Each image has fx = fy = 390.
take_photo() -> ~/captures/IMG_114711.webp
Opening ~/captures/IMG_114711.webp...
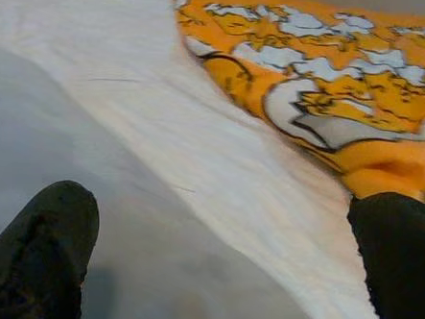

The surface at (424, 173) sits 36.4 centimetres from the camera.
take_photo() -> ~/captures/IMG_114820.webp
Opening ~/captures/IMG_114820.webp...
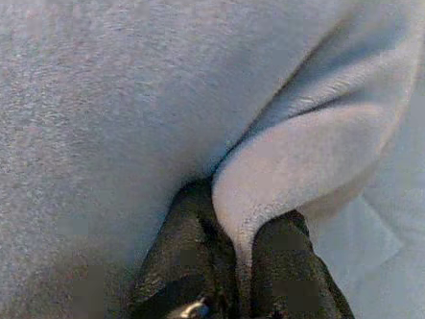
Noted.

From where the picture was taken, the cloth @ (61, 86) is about 6.1 centimetres away.
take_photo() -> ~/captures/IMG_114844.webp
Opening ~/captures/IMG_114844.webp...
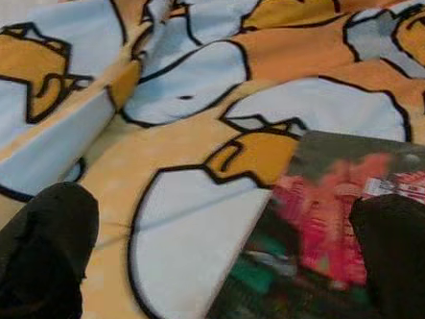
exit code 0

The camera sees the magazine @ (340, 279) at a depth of 20.0 centimetres.
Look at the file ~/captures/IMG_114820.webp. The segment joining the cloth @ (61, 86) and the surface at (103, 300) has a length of 4.0 centimetres.
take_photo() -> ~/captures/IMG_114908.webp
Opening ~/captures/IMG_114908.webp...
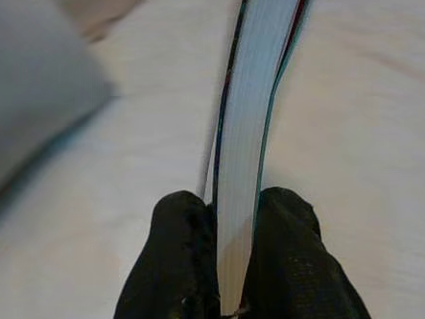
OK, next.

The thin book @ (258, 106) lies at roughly 6.7 centimetres from the camera.
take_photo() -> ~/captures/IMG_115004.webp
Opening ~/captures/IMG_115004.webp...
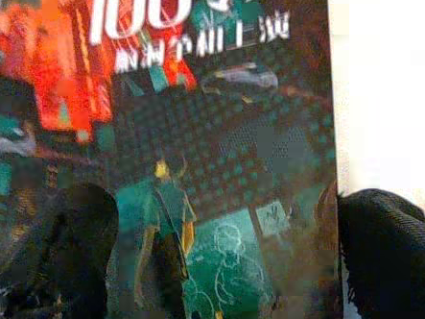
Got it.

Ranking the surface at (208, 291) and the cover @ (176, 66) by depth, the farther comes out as the cover @ (176, 66).
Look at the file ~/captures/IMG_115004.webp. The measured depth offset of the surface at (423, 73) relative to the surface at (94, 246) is 3.5 centimetres.
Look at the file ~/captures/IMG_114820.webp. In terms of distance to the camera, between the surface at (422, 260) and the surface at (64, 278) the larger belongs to the surface at (422, 260).
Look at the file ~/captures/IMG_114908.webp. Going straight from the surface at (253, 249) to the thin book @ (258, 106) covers 2.6 centimetres.
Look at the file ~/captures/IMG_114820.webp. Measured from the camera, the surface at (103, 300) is 7.3 centimetres away.
